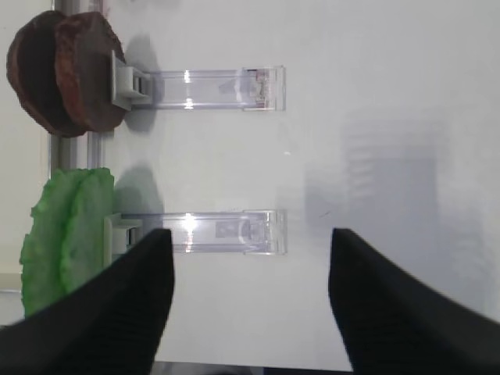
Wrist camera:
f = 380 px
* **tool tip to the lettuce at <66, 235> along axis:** 108 millimetres
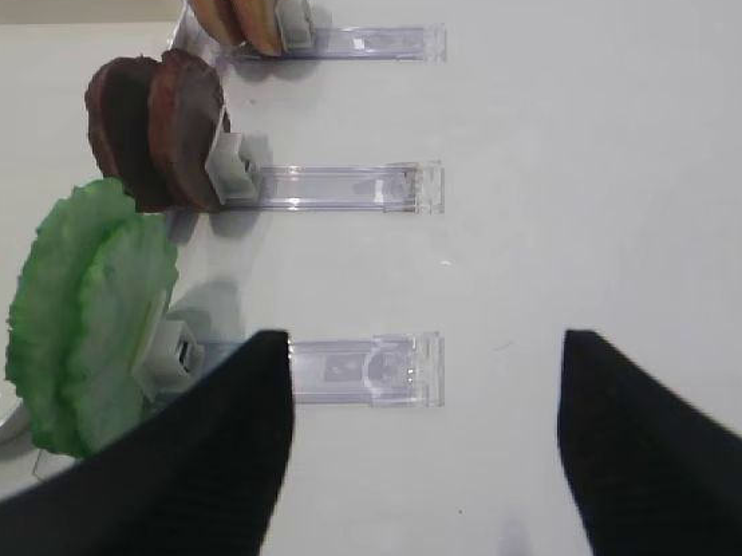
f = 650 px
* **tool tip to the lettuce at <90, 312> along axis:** 125 millimetres
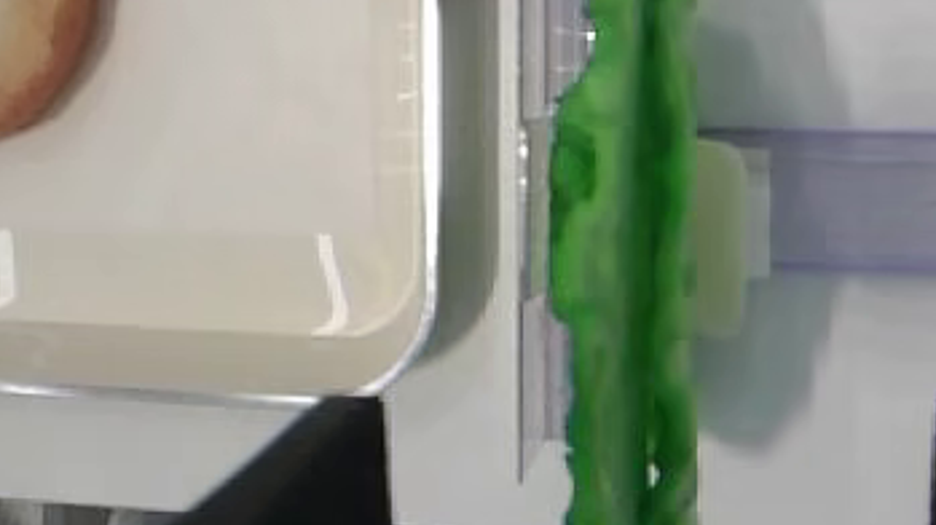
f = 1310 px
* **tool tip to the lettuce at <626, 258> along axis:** 75 millimetres
